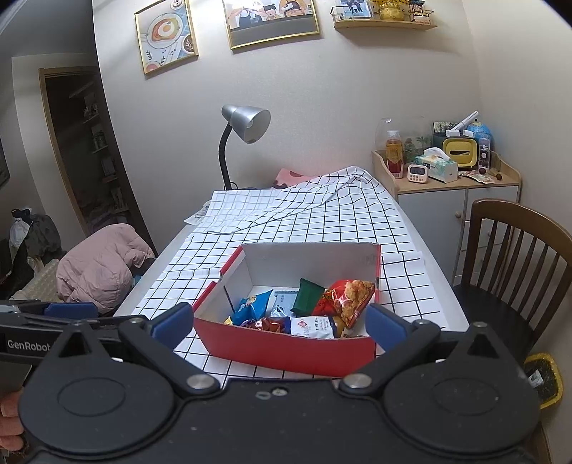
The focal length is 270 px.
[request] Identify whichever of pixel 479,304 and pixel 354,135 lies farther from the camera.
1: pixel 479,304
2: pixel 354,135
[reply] 2
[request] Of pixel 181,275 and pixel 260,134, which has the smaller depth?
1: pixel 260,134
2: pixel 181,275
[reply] 2
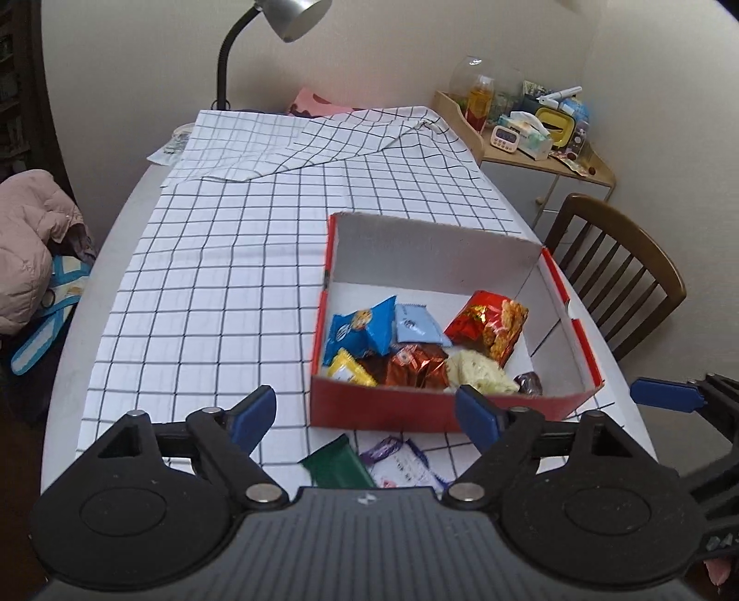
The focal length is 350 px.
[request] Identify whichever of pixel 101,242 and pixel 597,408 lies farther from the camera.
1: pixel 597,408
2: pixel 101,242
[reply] 2
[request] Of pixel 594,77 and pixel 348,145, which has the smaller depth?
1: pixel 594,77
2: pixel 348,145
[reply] 2
